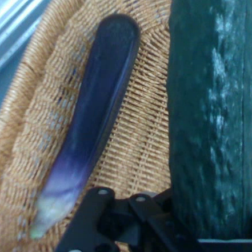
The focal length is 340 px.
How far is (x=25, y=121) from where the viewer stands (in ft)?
0.90

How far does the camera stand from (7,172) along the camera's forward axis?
265 millimetres

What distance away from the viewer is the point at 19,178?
0.28m

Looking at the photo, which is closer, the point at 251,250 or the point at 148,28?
the point at 251,250

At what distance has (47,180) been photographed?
27.4 centimetres

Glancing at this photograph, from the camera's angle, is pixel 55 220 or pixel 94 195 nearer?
pixel 94 195

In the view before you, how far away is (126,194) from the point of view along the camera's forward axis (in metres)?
0.29

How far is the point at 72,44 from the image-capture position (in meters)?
0.30

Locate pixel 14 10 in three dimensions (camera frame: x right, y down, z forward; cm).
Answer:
(-11.6, -12.0, 36.7)

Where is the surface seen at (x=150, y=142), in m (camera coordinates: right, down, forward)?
(0.022, 0.015, 0.304)

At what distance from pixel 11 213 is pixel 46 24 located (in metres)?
0.15

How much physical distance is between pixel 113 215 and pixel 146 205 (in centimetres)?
1.3

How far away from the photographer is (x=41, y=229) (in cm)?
26.3

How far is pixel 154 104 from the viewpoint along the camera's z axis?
311 mm

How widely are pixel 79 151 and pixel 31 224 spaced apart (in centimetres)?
6.7
